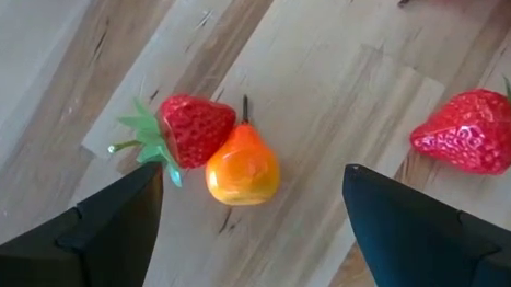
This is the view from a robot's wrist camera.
Is the arm lined up on the small strawberry at x=477, y=133, give or take 5 cm?
(1) No
(2) Yes
Answer: (1) No
1 cm forward along the gripper axis — would that still leave it short of the small orange fruit at x=242, y=172?
(1) No
(2) Yes
Answer: (2) Yes
How far does the small strawberry at x=477, y=133 lie from the point of view of this shot?
(1) 8.0 cm
(2) 12.4 cm
Answer: (2) 12.4 cm
